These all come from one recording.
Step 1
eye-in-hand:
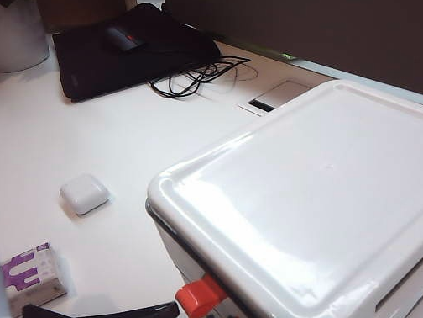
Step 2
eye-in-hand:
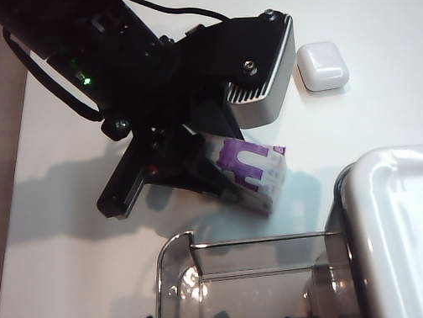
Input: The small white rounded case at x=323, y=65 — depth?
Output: Approximately 14.5 inches
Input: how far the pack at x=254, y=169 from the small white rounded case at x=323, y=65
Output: Approximately 6.3 inches
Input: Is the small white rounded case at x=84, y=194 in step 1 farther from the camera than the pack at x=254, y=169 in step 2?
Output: Yep
